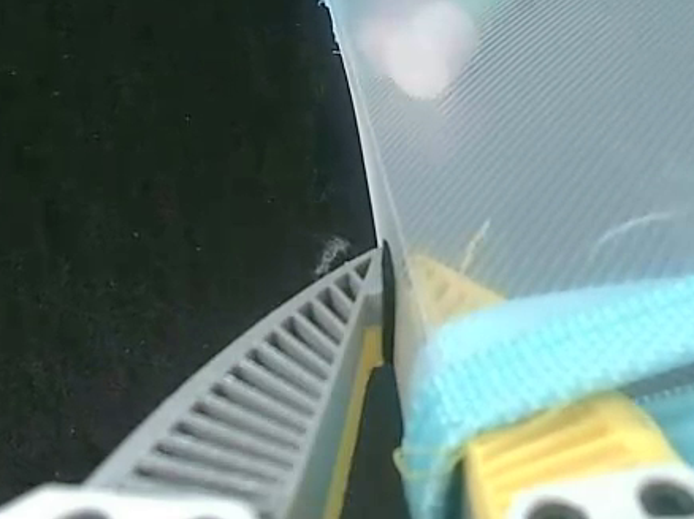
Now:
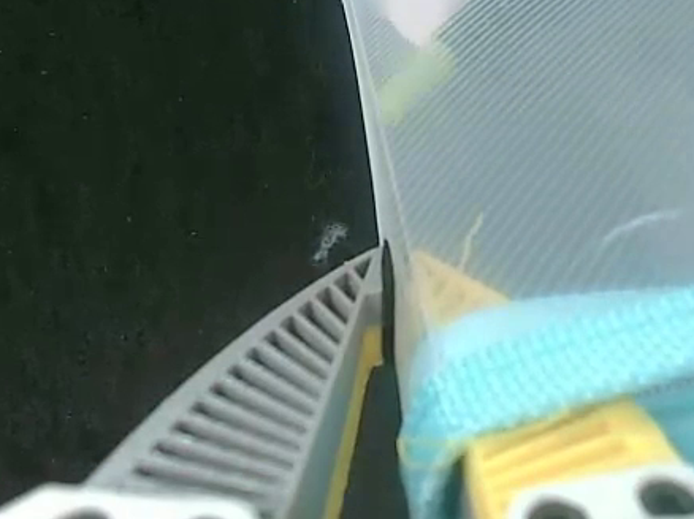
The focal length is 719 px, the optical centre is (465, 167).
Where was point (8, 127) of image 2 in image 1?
[22, 146]
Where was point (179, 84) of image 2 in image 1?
[187, 105]
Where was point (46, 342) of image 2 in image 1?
[53, 356]
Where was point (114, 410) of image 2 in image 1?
[118, 423]
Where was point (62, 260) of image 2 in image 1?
[71, 275]
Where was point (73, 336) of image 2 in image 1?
[80, 350]
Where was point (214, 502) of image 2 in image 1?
on the gripper
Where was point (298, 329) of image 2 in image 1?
on the gripper
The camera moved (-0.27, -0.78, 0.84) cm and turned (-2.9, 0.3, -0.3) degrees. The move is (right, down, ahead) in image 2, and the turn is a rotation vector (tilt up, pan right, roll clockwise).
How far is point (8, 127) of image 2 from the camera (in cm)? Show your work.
Same point in image 1: (22, 146)
Lens distortion: small
Without the rotation = (22, 146) rotated by (2.9, -0.3, 0.3) degrees = (16, 107)
Parallax in y = 107 − 127 = -20 px
Pixels from centre = 107 − 167 = -60 px
Depth = (focal length × move down − pixels from centre × move ahead) ÷ parallax = (719 × (-0.78) − (-60) × 0.84) ÷ (-20) = (-560.82 − (-50.4)) ÷ (-20) = -510.42 ÷ (-20) = 25.5 cm
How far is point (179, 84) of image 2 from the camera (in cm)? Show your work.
Same point in image 1: (187, 105)
Lens distortion: small
Without the rotation = (187, 105) rotated by (2.9, -0.3, 0.3) degrees = (181, 66)
Parallax in y = 66 − 84 = -18 px
Pixels from centre = 66 − 167 = -101 px
Depth = (focal length × move down − pixels from centre × move ahead) ÷ parallax = (719 × (-0.78) − (-101) × 0.84) ÷ (-18) = (-560.82 − (-84.84)) ÷ (-18) = -475.98 ÷ (-18) = 26.4 cm
